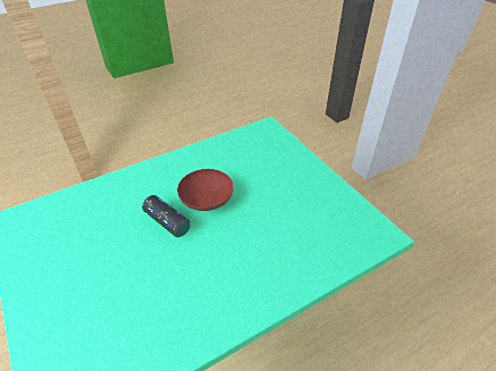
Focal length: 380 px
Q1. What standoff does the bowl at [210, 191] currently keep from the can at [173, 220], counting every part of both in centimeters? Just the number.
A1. 2.8

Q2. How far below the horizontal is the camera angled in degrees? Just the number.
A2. 44

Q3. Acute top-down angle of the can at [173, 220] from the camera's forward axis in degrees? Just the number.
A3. 47

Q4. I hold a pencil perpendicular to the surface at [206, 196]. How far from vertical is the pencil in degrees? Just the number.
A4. 0

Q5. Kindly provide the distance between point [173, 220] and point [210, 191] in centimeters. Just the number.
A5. 17.6

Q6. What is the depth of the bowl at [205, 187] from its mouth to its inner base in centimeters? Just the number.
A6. 4.2

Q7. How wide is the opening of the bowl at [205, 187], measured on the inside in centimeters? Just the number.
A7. 14.6

